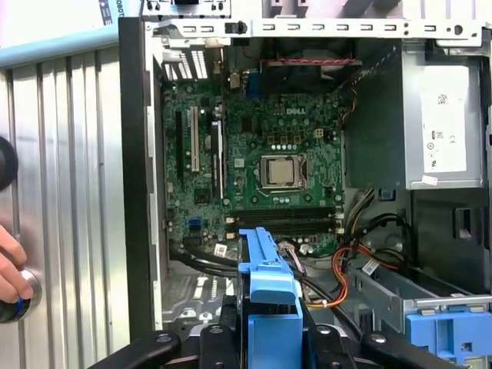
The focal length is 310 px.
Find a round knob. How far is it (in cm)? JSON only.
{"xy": [9, 163], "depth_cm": 41.2}
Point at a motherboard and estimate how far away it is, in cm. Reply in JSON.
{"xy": [254, 161], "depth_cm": 41.9}
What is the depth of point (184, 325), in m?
0.272
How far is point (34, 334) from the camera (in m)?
0.418
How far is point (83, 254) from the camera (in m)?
0.424
